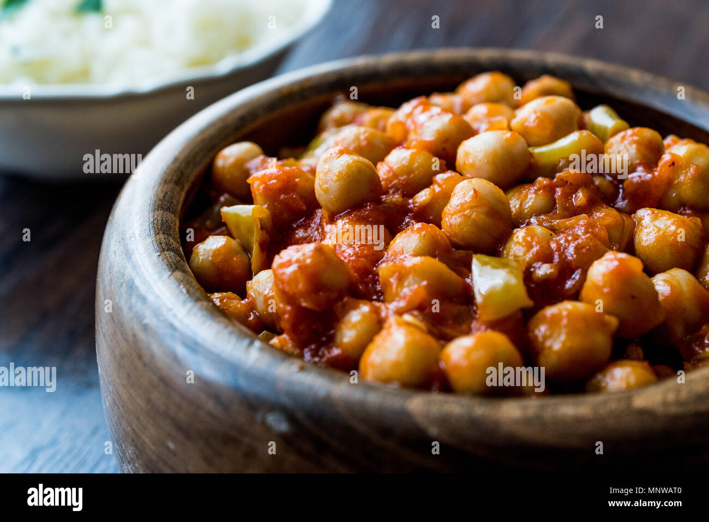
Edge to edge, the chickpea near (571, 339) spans 12 mm.
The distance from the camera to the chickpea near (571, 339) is 153 mm.
